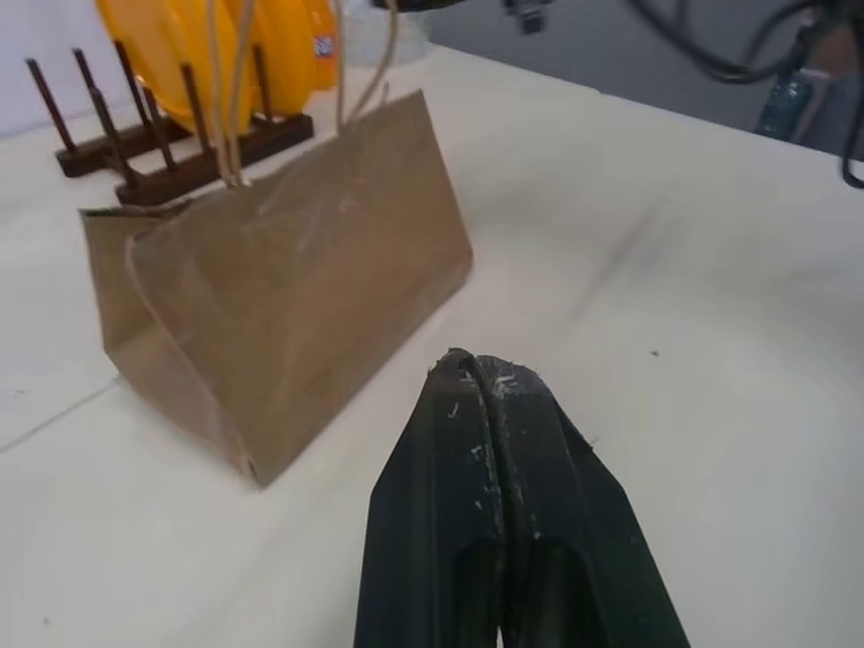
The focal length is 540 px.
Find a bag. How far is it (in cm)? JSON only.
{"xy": [313, 284], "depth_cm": 26.2}
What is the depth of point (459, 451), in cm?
6.7
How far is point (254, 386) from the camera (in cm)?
24.1
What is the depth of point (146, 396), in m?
0.274
